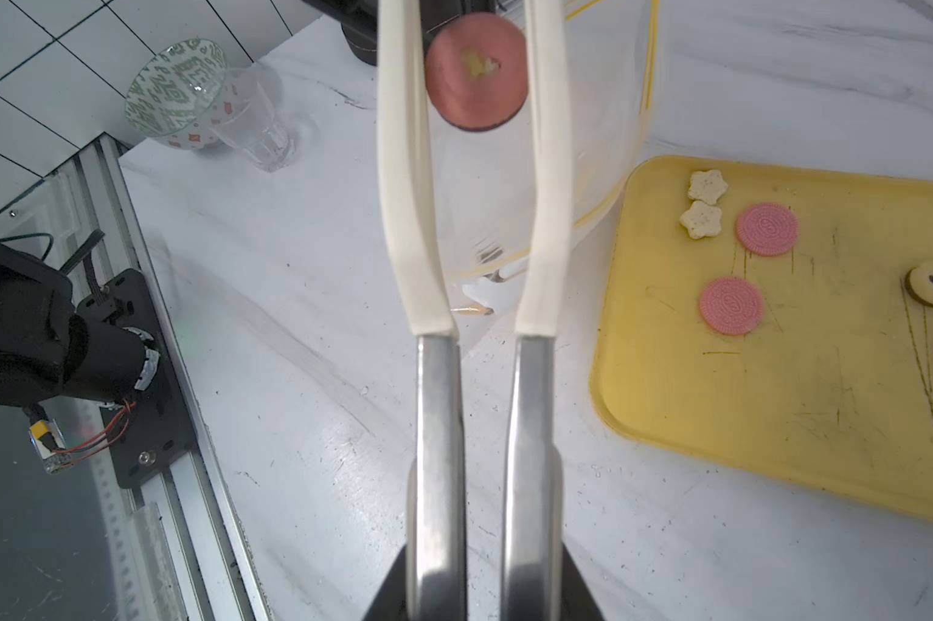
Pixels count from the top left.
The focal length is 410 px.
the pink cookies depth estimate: 0.315m
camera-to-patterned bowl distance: 0.432m
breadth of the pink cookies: 0.046m
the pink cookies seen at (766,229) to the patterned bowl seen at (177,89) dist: 0.579m
